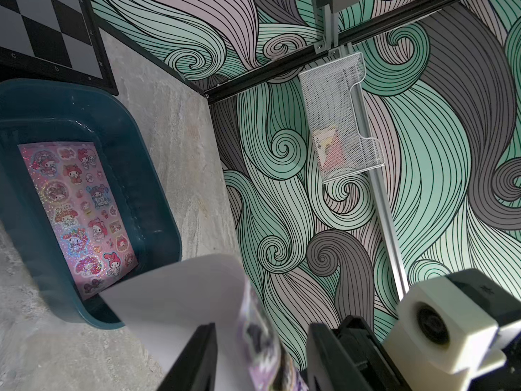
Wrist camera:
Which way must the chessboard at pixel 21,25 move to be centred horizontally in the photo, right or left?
Right

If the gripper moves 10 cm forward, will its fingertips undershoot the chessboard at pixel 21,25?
Yes

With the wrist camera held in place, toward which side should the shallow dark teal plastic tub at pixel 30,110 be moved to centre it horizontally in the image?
Right

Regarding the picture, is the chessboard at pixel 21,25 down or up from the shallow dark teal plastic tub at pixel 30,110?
Up

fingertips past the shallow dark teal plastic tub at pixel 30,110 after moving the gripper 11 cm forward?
No

